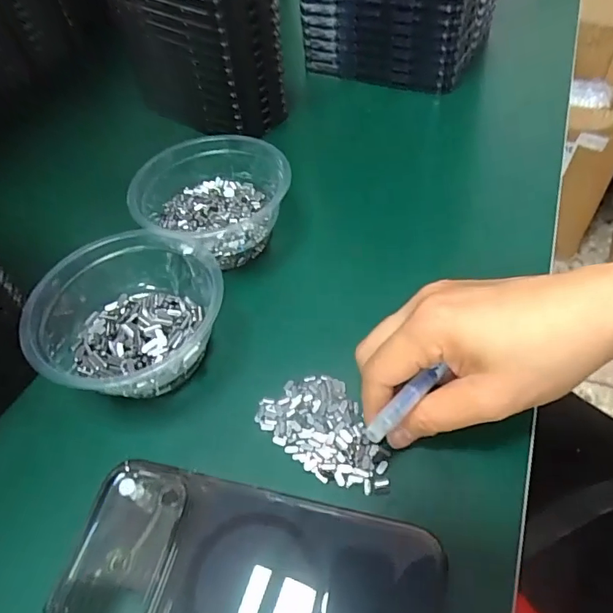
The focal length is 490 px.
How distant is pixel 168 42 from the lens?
425 mm

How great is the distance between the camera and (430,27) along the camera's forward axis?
0.449 meters

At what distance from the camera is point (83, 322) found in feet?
1.029

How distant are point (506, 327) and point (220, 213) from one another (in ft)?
0.763

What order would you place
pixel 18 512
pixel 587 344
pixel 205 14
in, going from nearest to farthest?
pixel 587 344, pixel 18 512, pixel 205 14

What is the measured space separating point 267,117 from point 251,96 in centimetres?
3.2

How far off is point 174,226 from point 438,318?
0.721ft

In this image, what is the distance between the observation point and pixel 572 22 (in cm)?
75.7

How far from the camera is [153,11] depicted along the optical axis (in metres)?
0.412

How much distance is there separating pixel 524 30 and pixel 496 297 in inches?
27.69

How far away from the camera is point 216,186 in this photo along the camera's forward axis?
1.280 feet

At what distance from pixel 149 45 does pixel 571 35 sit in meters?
0.679

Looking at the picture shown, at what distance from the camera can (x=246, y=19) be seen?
1.257 feet

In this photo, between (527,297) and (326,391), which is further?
(326,391)

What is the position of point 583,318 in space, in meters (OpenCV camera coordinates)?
(0.120, 0.005, 0.213)

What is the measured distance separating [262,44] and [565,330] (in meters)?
0.343

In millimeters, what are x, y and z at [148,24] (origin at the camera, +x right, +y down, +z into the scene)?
(-138, -246, 428)

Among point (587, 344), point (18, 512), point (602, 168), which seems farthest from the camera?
point (602, 168)

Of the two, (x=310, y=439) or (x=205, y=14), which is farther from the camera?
(x=205, y=14)

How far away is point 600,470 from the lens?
0.405 meters

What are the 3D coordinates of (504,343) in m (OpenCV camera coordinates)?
(0.086, 0.016, 0.213)

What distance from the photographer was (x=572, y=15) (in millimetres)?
755

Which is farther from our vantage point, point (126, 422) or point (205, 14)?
point (205, 14)
